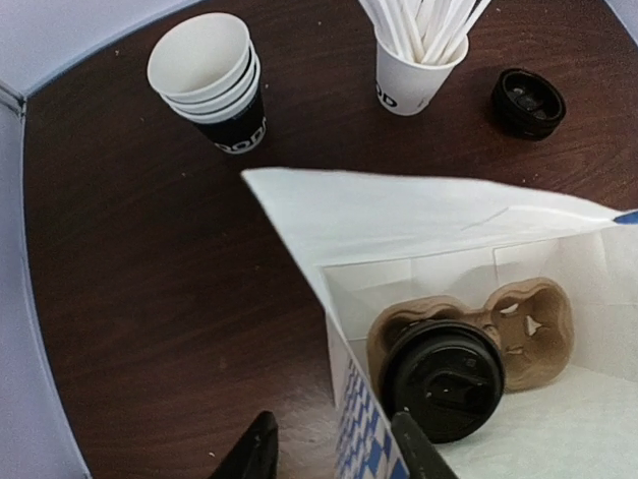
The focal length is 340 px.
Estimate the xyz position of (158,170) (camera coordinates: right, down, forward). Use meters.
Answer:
(-0.192, -0.083, 0.373)

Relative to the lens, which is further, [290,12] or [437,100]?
[290,12]

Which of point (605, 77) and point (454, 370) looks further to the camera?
point (605, 77)

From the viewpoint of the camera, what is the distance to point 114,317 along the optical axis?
1.135 feet

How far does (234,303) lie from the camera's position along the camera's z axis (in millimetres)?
342

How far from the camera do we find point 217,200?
1.189ft

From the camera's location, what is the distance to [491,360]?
7.60 inches

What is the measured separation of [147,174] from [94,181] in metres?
0.09

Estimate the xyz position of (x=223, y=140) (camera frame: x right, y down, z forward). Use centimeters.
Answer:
(-9.5, -9.8, 32.3)

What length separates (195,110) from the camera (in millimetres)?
252

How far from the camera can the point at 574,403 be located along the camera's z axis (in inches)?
7.98

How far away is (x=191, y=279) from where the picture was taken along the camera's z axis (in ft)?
1.14

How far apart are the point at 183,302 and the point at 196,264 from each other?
1.71 inches

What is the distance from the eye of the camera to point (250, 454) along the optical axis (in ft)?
0.22

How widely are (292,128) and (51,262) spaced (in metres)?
0.36

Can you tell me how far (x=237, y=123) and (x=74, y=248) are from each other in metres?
0.27

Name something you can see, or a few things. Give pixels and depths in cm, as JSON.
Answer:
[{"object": "takeout coffee", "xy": [442, 378], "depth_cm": 19.6}, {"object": "brown cardboard carrier", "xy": [530, 322], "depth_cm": 31.3}]
